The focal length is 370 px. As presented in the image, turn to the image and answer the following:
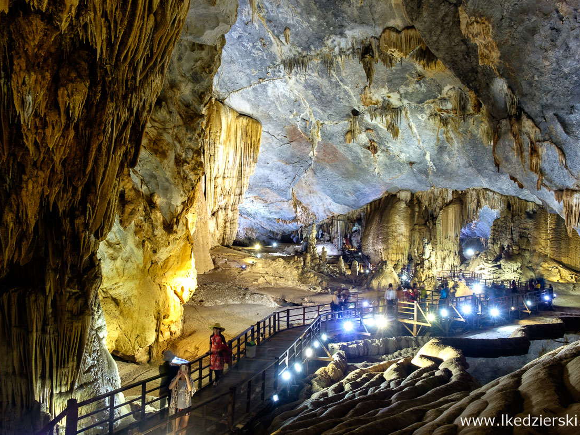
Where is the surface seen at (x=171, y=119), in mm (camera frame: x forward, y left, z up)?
(9782, 3093, 2547)

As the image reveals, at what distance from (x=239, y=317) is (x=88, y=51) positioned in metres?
11.2

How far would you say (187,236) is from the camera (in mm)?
12186

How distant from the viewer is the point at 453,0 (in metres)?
8.68

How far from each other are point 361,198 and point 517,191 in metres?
8.50

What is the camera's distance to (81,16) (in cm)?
453

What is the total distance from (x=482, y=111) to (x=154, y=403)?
1331cm

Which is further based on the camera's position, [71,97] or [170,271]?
[170,271]

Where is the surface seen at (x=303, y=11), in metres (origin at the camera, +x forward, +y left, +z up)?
(10.38, -0.38, 5.73)

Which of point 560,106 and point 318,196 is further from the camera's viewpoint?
point 318,196

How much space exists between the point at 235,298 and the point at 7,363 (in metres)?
11.3

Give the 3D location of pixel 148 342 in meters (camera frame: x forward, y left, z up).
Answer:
(10.76, 4.06, -3.58)

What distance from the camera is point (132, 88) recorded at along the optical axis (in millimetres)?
5671

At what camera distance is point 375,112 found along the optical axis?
49.4ft

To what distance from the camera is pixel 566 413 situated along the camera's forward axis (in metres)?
2.79

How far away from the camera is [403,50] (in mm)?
10750

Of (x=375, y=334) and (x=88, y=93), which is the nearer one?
(x=88, y=93)

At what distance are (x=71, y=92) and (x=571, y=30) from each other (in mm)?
9646

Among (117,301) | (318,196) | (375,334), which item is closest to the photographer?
(117,301)

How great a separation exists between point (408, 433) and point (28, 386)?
5.05 metres

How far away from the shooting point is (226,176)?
54.1 feet

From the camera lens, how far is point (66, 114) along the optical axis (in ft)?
16.0

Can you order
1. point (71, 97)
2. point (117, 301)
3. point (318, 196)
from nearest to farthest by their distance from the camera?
point (71, 97) < point (117, 301) < point (318, 196)
